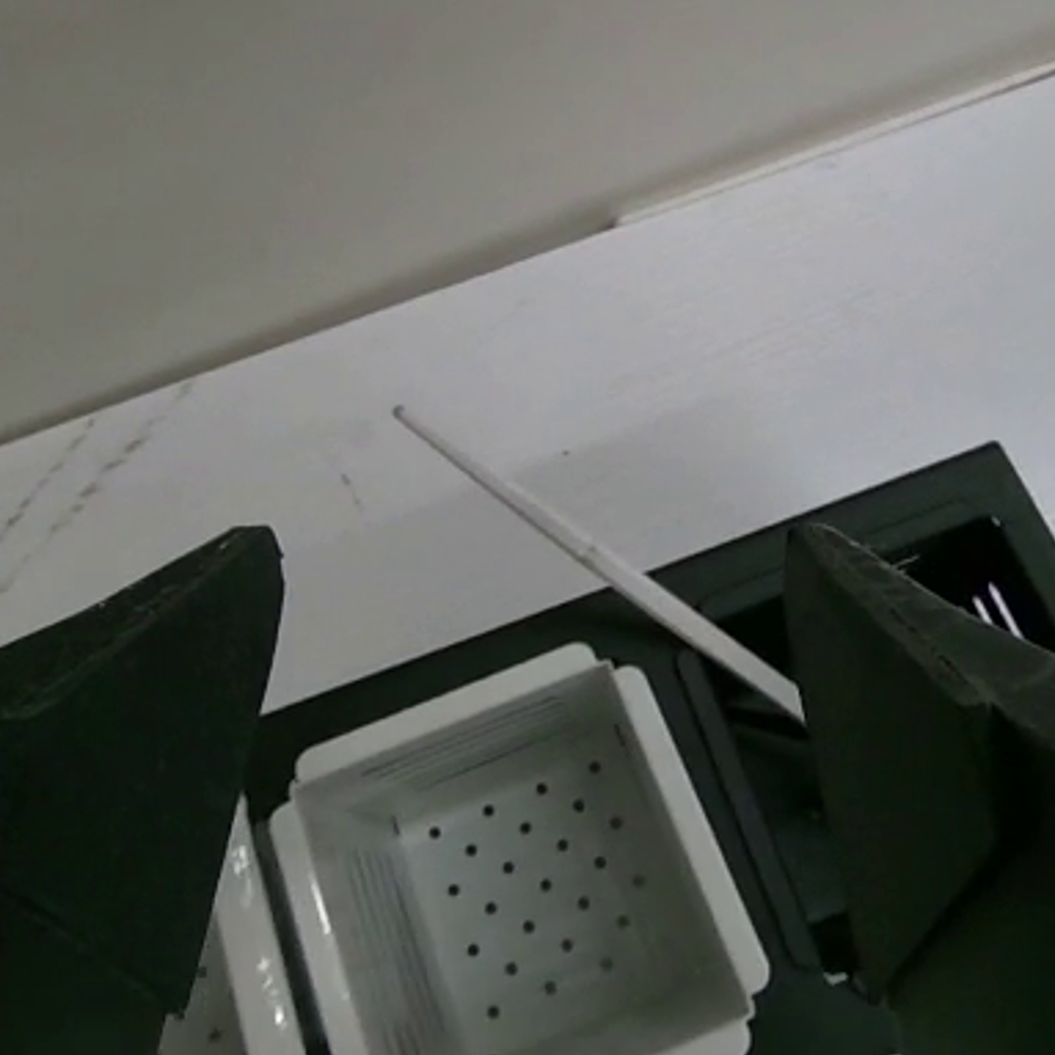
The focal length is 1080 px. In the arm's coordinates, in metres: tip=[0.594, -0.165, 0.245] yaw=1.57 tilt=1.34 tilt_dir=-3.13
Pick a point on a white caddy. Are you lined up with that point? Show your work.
White caddy: at (505, 899)
Where the gripper would land, going straight down: (562, 703)
Offset right in the image ≈ -0.022 m
Offset up in the image ≈ -0.037 m
Image right, in the arm's axes = (cos(yaw), sin(yaw)) = (cos(1.57), sin(1.57)) = (0.001, 1.000)
Image up, in the arm's axes = (-sin(yaw), cos(yaw)) = (-1.000, 0.001)
Move = offset right × image right + offset up × image up = -0.022 × (0.001, 1.000) + (-0.037) × (-1.000, 0.001) = (0.037, -0.022) m
Target = tip + move = (0.594, -0.165) + (0.037, -0.022) = (0.631, -0.187) m
Distance to move = √(0.037² + (-0.022)²) = 0.043 m
Lined up (within 0.02 m)? 0.043 ≥ 0.02, so no
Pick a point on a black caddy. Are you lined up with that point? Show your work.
Black caddy: at (973, 541)
Where the gripper would land, going straight down: (562, 703)
Offset right in the image ≈ 0.097 m
Offset up in the image ≈ 0.035 m
Image right, in the arm's axes = (cos(yaw), sin(yaw)) = (cos(1.57), sin(1.57)) = (0.001, 1.000)
Image up, in the arm's axes = (-sin(yaw), cos(yaw)) = (-1.000, 0.001)
Move = offset right × image right + offset up × image up = 0.097 × (0.001, 1.000) + 0.035 × (-1.000, 0.001) = (-0.035, 0.097) m
Target = tip + move = (0.594, -0.165) + (-0.035, 0.097) = (0.559, -0.068) m
Distance to move = √((-0.035)² + 0.097²) = 0.103 m
Lined up (within 0.02 m)? 0.103 ≥ 0.02, so no
